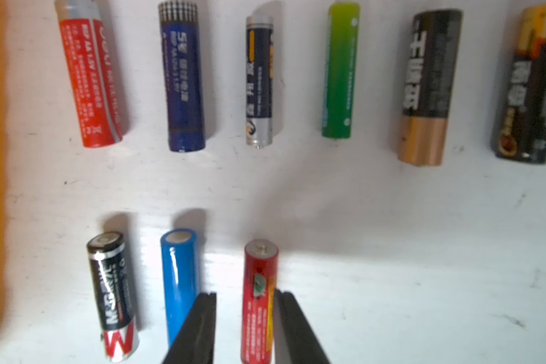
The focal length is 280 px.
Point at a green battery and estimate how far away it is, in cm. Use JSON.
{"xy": [343, 12], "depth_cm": 9.3}
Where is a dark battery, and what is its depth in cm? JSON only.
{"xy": [106, 246], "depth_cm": 10.7}
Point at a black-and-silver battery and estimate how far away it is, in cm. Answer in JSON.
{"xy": [258, 23], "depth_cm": 9.4}
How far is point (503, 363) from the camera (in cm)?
12.2
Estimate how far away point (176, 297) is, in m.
0.107
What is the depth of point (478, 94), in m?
0.103
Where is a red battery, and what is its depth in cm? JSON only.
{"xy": [86, 58], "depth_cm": 9.5}
